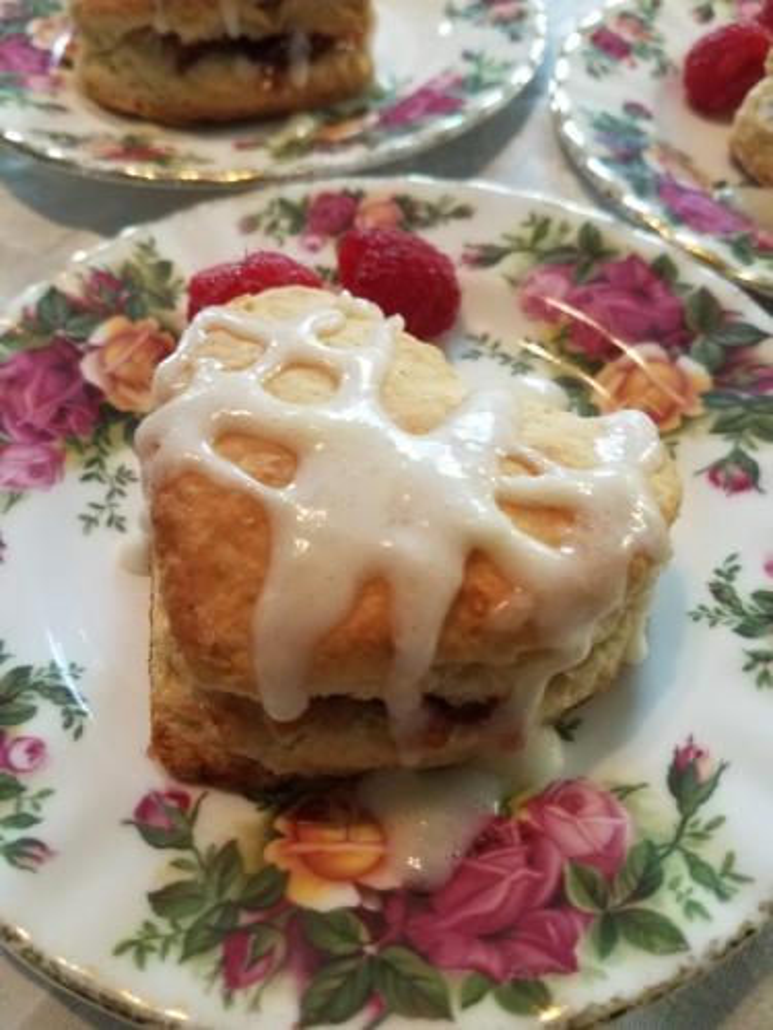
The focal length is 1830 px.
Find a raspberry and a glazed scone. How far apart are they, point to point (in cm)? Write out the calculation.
Raspberry: at (246, 279), depth ≈ 32.3 cm
Glazed scone: at (353, 649), depth ≈ 24.6 cm
Difference across the image ≈ 6.3 cm
Depth difference = 32.3 - 24.6 = 7.7 cm
Total distance = sqrt(difference across the image^2 + depth difference^2) = sqrt(6.3^2 + 7.7^2) = 9.9 cm
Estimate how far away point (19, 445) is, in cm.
30.4
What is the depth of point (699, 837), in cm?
24.9
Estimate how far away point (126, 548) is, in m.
0.293
